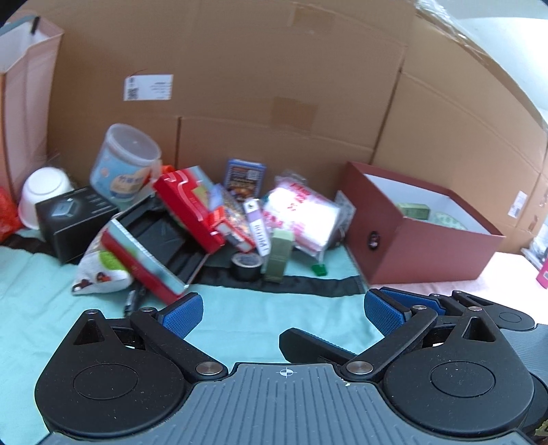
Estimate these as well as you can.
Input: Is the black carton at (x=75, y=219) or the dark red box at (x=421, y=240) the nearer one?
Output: The black carton.
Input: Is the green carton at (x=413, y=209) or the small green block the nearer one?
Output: The small green block.
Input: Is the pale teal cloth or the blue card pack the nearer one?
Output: The pale teal cloth.
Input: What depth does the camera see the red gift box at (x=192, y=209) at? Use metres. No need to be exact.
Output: About 0.26 m.
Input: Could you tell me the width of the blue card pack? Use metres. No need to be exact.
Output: About 0.06 m.
